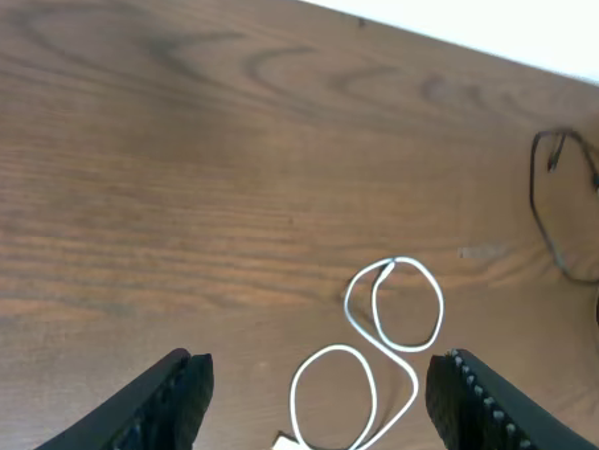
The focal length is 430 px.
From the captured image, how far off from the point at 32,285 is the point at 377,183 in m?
0.344

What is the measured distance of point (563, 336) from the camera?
0.566m

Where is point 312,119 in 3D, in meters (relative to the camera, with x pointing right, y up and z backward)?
(0.015, 0.116, -0.473)

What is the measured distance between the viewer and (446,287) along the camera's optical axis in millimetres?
498

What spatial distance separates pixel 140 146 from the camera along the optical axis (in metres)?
0.388

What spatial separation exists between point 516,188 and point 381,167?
0.233 metres

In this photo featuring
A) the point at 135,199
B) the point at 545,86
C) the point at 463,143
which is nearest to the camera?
the point at 135,199

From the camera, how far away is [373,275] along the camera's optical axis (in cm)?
45.9

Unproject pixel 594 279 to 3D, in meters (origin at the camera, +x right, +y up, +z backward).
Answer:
(0.446, -0.083, -0.622)

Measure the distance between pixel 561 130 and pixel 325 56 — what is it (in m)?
0.435

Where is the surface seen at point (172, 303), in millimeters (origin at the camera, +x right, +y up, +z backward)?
(-107, -66, -369)

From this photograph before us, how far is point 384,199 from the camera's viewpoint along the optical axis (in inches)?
19.26

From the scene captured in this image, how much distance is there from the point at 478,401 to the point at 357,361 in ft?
1.239

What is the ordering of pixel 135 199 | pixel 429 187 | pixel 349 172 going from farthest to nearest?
pixel 429 187 > pixel 349 172 > pixel 135 199

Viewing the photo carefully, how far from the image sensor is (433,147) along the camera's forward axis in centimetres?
54.1

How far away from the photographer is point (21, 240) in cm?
33.5

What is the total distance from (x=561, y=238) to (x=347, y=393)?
417 millimetres

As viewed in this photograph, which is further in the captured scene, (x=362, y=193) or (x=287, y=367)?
(x=362, y=193)

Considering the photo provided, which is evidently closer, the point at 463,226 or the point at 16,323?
the point at 16,323

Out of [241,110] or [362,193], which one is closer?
[241,110]

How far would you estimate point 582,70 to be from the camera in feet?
2.324

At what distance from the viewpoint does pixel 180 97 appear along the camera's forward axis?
0.414 metres

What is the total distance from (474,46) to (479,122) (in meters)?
0.124
